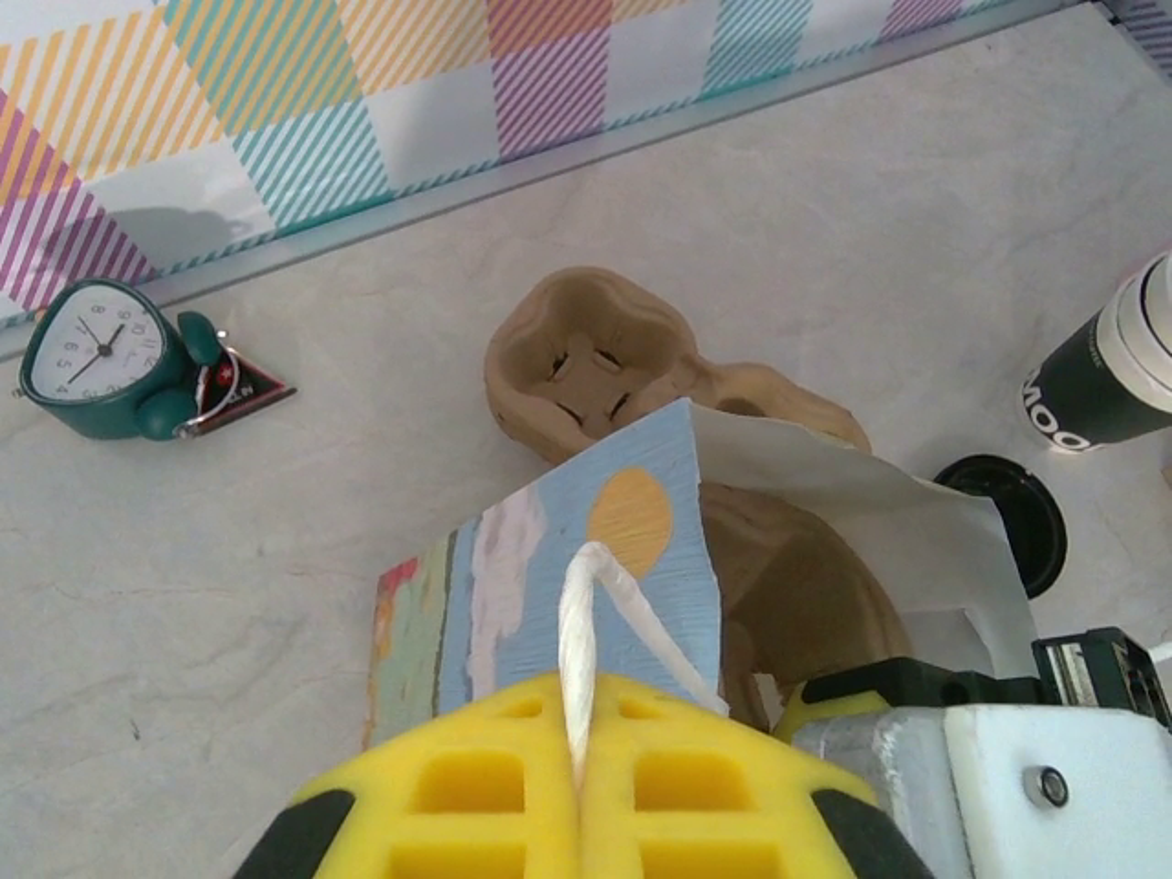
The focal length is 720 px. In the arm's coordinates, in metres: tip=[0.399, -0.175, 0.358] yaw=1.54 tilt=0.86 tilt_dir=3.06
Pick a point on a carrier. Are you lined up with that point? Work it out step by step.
Carrier: at (586, 367)
Where the gripper would land, going straight down: (546, 742)
Gap right in the picture ≈ 0.022 m
Gap up in the picture ≈ 0.211 m
Picture right, in the arm's axes = (cos(yaw), sin(yaw)) = (cos(1.54), sin(1.54)) = (0.031, 1.000)
Picture up, in the arm's axes = (-sin(yaw), cos(yaw)) = (-1.000, 0.031)
Move = gap right × picture right + gap up × picture up = 0.022 × (0.031, 1.000) + 0.211 × (-1.000, 0.031) = (-0.210, 0.029) m
Target = tip + move = (0.399, -0.175) + (-0.210, 0.029) = (0.189, -0.146) m
Distance to move = √((-0.210)² + 0.029²) = 0.212 m
Lined up (within 0.02 m)? 0.212 ≥ 0.02, so no
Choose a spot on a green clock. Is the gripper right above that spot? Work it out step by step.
Green clock: at (110, 359)
Where the gripper would land, going straight down: (546, 742)
Gap right in the picture ≈ -0.256 m
Gap up in the picture ≈ 0.204 m
Picture right, in the arm's axes = (cos(yaw), sin(yaw)) = (cos(1.54), sin(1.54)) = (0.031, 1.000)
Picture up, in the arm's axes = (-sin(yaw), cos(yaw)) = (-1.000, 0.031)
Move = gap right × picture right + gap up × picture up = -0.256 × (0.031, 1.000) + 0.204 × (-1.000, 0.031) = (-0.212, -0.250) m
Target = tip + move = (0.399, -0.175) + (-0.212, -0.250) = (0.187, -0.425) m
Distance to move = √((-0.212)² + (-0.250)²) = 0.328 m
Lined up (within 0.02 m)? 0.328 ≥ 0.02, so no
